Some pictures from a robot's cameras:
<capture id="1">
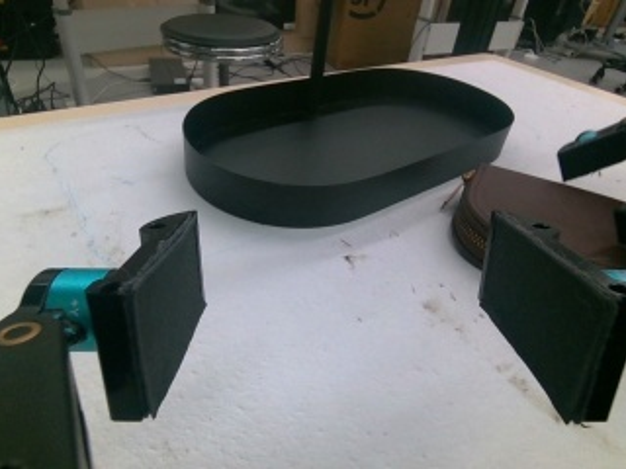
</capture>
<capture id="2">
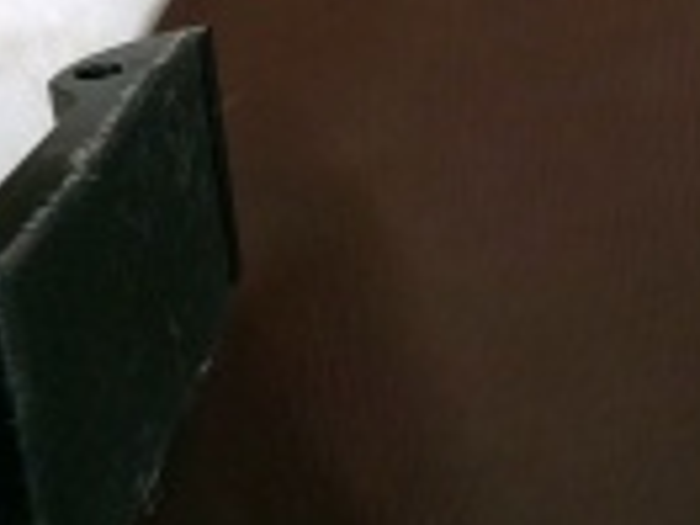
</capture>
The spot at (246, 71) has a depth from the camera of one hundred thirteen millimetres.
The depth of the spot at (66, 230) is seventy-seven millimetres.
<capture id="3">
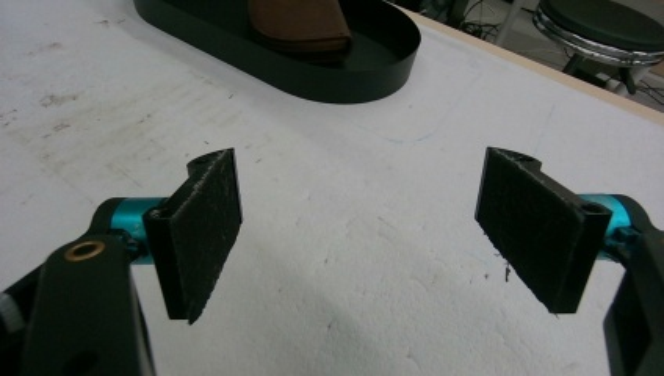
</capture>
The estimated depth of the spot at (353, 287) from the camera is one hundred sixty-nine millimetres.
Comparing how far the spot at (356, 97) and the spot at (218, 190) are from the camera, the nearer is the spot at (218, 190).
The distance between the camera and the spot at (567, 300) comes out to seventy-five millimetres.
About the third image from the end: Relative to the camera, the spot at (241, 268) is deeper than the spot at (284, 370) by forty-seven millimetres.
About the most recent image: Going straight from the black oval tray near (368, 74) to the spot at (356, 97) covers twenty-one millimetres.
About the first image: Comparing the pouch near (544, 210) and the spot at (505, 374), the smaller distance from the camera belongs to the spot at (505, 374).
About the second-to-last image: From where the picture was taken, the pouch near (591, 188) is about one hundred six millimetres away.
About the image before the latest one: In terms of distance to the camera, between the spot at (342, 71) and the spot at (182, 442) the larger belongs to the spot at (342, 71).
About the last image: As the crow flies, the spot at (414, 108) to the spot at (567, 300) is two hundred twenty millimetres.
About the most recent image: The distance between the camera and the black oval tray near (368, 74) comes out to two hundred fifty-one millimetres.
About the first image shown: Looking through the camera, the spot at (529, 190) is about two hundred sixty-five millimetres away.
